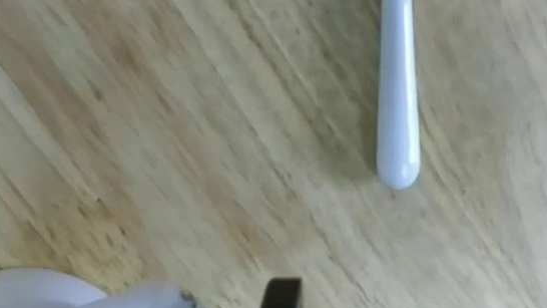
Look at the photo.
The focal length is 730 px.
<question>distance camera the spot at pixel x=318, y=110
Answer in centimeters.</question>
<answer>22.8 cm</answer>
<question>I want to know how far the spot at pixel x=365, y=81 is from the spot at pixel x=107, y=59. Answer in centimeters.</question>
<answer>7.6 cm</answer>
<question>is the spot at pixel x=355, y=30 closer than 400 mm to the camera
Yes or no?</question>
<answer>yes</answer>
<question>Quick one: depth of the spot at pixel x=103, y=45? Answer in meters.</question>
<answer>0.222 m</answer>
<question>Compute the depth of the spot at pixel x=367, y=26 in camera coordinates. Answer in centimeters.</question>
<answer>22.3 cm</answer>
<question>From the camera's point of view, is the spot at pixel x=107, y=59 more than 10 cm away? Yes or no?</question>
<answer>yes</answer>
